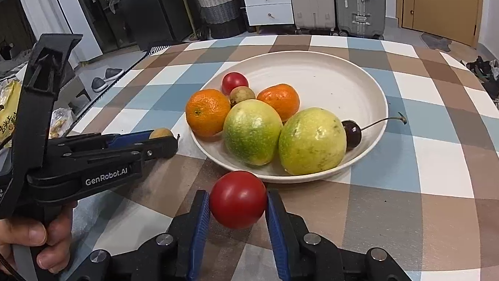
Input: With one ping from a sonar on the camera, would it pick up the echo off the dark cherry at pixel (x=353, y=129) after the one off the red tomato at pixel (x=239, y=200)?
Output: yes
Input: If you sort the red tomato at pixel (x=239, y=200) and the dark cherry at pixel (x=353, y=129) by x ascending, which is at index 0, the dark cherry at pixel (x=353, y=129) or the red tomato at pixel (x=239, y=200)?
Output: the red tomato
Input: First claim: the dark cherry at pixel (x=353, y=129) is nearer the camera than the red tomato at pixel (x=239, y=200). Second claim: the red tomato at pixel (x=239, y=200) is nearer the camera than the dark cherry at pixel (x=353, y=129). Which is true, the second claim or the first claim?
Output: the second claim
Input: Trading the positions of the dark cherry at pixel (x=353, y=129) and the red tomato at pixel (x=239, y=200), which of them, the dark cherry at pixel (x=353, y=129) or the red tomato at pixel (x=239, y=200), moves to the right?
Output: the red tomato
